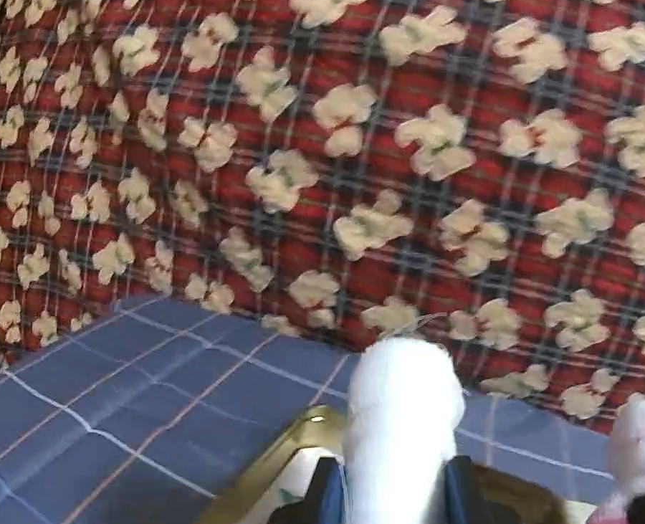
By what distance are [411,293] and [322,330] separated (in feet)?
0.392

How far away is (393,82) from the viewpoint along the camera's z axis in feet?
1.335

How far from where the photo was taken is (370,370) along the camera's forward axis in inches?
5.38

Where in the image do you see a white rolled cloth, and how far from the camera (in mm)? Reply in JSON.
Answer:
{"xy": [398, 456], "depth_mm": 106}

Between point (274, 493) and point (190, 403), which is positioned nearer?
point (274, 493)

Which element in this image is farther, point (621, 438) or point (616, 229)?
point (616, 229)

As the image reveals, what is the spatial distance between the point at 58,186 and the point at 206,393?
0.461 metres

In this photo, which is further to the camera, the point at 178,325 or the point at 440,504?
the point at 178,325

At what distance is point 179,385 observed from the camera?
38.4 centimetres

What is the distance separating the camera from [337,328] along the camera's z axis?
1.643 feet

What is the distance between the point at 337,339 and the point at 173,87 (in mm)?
366

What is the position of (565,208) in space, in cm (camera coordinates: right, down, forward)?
(23.1, -6.2, 37.9)

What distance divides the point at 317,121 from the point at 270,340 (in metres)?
0.249

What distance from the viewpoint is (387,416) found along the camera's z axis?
0.388 ft

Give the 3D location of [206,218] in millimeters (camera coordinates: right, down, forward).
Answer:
(-141, -56, 520)

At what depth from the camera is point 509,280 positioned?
1.371 feet

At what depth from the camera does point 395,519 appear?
9.2 centimetres

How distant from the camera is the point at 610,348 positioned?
40.0 centimetres
